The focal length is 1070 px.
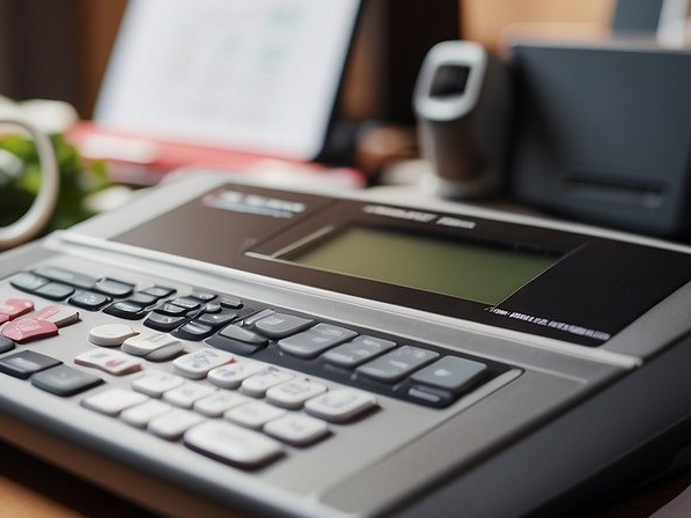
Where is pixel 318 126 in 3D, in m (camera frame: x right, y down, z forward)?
(-0.03, -0.16, 1.29)

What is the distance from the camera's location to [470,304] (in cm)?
44

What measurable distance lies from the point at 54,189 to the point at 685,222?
40 cm

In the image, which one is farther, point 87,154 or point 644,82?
point 87,154

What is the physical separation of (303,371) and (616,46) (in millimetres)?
415

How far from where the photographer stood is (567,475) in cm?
35

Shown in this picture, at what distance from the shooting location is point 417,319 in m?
0.43

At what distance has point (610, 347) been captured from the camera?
39 centimetres

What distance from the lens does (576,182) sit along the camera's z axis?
757 millimetres

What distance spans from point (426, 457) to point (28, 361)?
0.58ft

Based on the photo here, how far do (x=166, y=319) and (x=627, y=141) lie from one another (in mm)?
390

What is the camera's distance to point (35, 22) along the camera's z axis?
9.27ft

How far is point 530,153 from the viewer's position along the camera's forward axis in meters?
0.78

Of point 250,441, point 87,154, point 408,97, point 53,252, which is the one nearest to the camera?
point 250,441

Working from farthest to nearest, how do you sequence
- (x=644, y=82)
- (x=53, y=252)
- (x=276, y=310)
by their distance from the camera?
(x=644, y=82), (x=53, y=252), (x=276, y=310)

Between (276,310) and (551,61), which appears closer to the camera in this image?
(276,310)

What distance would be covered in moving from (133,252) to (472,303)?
0.61 feet

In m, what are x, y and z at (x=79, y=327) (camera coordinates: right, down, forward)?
(-0.11, 0.03, 0.45)

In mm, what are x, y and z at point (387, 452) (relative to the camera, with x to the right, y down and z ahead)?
(13, 60, 331)

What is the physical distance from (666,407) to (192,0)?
1.24m

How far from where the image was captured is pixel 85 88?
9.86 feet

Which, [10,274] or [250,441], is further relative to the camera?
[10,274]

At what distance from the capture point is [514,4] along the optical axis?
2.58 meters
